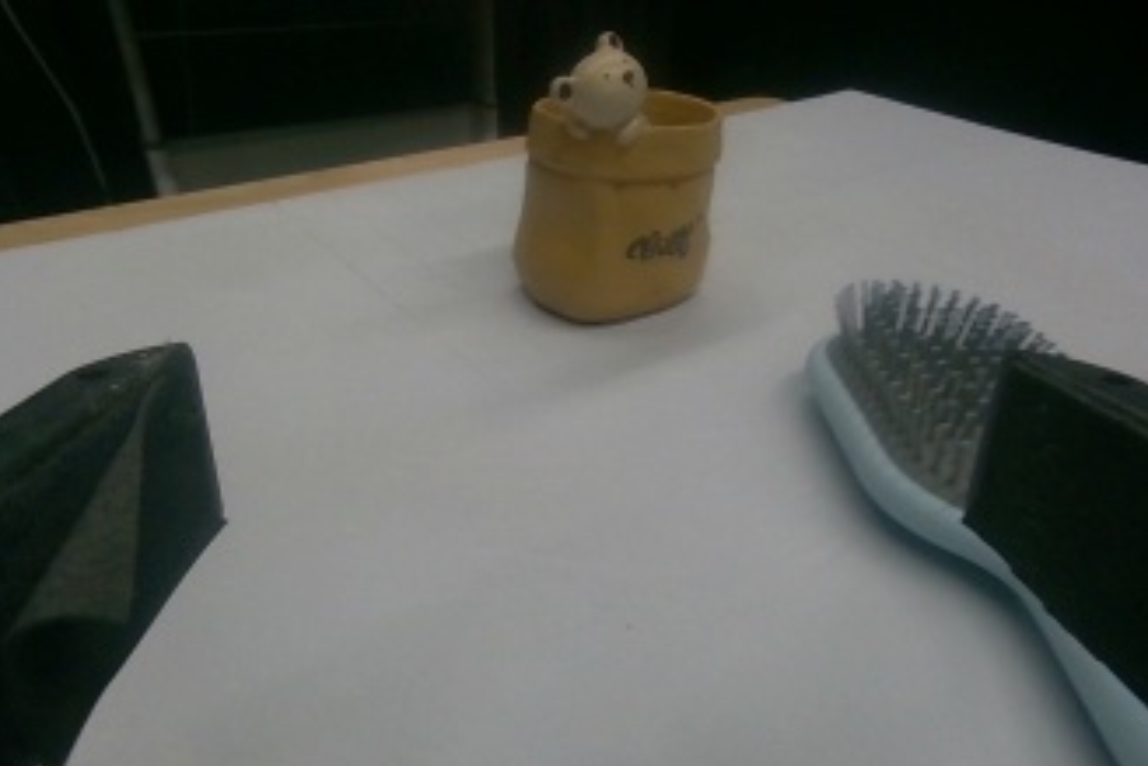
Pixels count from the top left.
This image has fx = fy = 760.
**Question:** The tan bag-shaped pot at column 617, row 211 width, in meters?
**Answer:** Roughly 0.074 meters.

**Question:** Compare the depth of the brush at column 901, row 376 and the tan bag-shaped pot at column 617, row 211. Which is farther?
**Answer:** The tan bag-shaped pot sits farther back.

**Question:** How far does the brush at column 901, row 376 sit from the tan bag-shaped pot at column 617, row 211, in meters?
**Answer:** It's about 0.118 meters.

